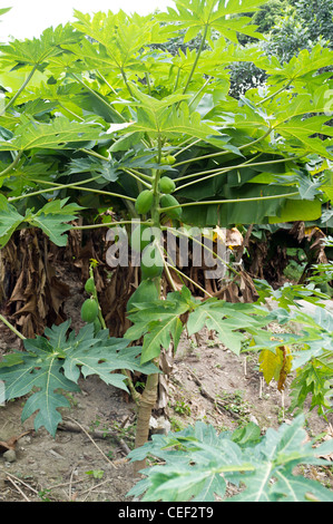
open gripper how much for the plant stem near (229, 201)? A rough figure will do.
2 centimeters
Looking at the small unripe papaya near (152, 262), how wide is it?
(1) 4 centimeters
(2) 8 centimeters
(2)
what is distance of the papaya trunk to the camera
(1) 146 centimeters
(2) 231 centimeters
(2)
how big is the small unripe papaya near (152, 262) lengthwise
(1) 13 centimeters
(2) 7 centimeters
(1)
